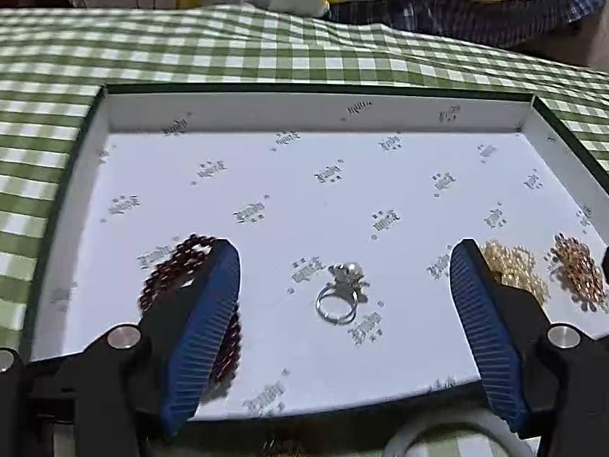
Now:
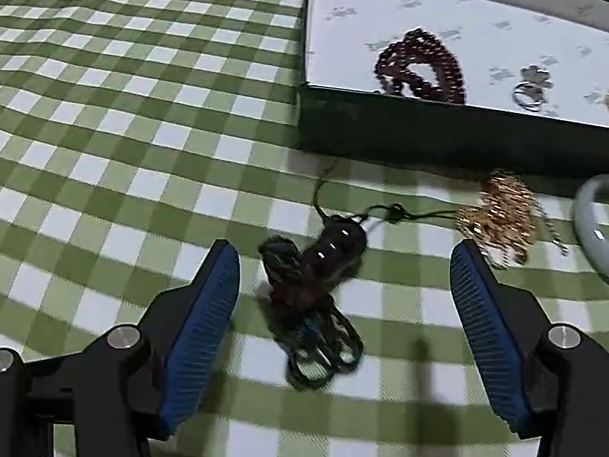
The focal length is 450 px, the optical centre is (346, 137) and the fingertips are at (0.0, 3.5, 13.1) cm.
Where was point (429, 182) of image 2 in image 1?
out of view
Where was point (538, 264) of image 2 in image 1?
out of view
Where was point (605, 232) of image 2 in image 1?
out of view
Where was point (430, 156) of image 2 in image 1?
[184, 437]
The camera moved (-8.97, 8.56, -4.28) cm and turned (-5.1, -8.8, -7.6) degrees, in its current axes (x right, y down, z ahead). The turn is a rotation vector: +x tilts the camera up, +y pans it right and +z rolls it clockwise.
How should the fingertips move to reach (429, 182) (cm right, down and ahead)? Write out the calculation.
Match in image 1: out of view, so can't triangulate
Depth ≈ 19.3 cm
Right of the camera = (x - centre x) * depth / focal length = (429 - 346) * 19.3 / 450 = 3.6 cm
Down from the camera = (y - centre y) * depth / focal length = (182 - 137) * 19.3 / 450 = 1.9 cm
From the fingertips = (right, down, depth) - fingertips = (3.6, 1.9, 19.3) - (0.0, 3.5, 13.1) = (3.6, -1.6, 6.2) cm
If I closed now, would that point be between the fingertips? no
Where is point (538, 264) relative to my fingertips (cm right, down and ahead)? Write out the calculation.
Match in image 1: out of view, so can't triangulate
Depth ≈ 16.8 cm
Right of the camera ≈ 7.9 cm
Down from the camera ≈ 5.2 cm
From the fingertips = (right, down, depth) - fingertips = (7.9, 5.2, 16.8) - (0.0, 3.5, 13.1) = (7.9, 1.7, 3.7) cm
If I closed now, would that point be between the fingertips? no
